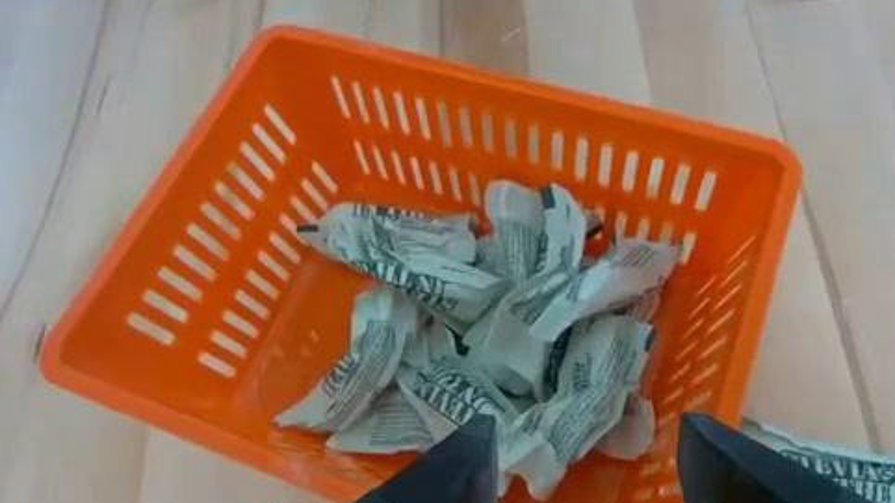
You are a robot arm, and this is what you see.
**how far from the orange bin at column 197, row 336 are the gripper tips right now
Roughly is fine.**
13 cm

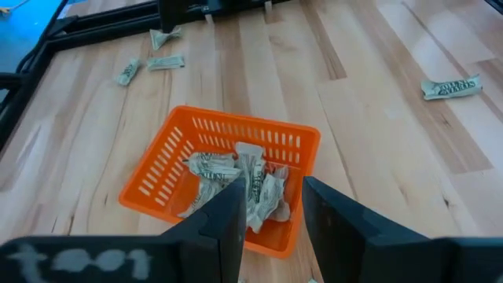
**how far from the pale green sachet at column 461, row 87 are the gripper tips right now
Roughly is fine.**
29 cm

